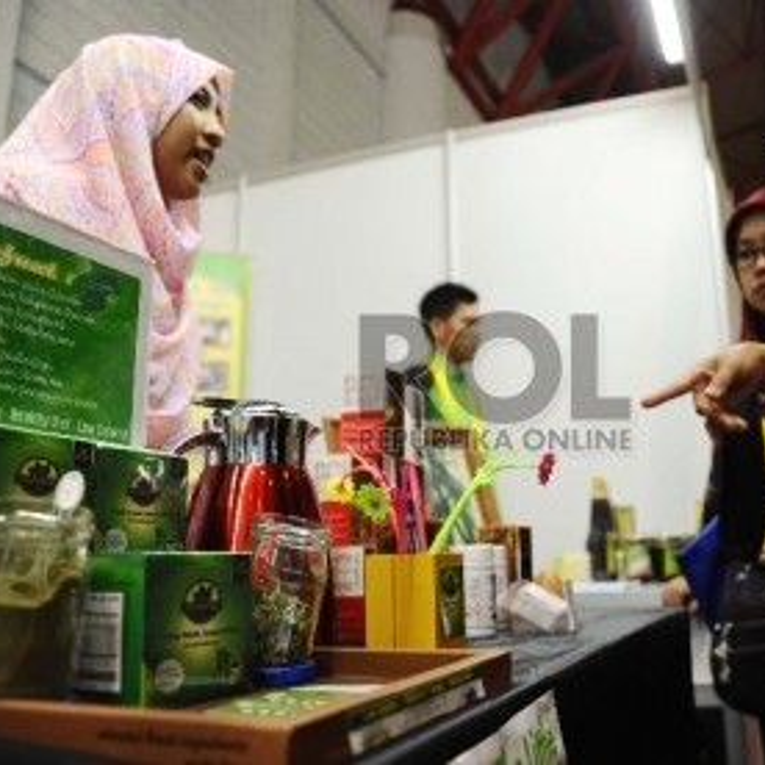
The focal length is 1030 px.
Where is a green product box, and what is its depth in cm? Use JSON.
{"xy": [164, 627], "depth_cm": 69.6}
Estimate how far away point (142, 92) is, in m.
1.55
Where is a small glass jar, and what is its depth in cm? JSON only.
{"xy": [20, 600], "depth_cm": 66.9}
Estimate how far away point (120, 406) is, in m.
0.93
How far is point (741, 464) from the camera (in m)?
1.64
